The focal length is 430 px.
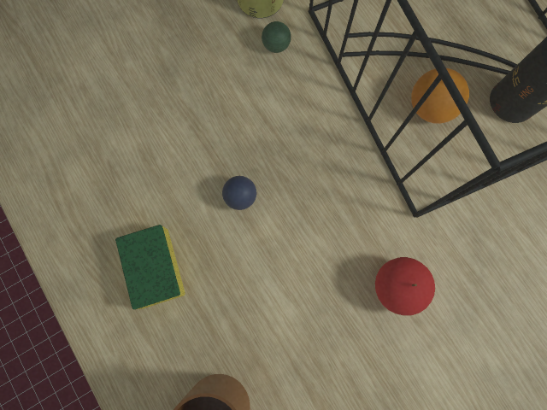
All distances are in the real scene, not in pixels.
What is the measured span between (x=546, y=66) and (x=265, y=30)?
33.3 cm

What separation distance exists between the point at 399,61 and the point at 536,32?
1.059 ft

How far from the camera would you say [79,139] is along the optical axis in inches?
22.73

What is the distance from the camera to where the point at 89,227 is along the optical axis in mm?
553

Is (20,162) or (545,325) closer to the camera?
(545,325)

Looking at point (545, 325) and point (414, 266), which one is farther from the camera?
point (545, 325)

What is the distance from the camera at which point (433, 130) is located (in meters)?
0.58

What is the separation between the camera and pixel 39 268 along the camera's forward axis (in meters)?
0.54

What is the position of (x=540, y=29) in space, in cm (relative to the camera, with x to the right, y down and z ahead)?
(37.6, -24.7, 61.2)

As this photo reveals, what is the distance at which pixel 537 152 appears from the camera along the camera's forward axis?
1.151ft

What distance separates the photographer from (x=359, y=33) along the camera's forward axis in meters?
0.60

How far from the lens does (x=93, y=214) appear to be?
1.824ft

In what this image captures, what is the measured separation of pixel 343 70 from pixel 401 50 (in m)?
0.09

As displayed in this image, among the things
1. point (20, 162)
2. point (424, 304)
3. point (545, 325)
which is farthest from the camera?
point (20, 162)

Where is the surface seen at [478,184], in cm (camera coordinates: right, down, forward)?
(22.4, -2.2, 47.6)

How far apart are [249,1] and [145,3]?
15.6 cm

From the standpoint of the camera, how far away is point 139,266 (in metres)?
0.51
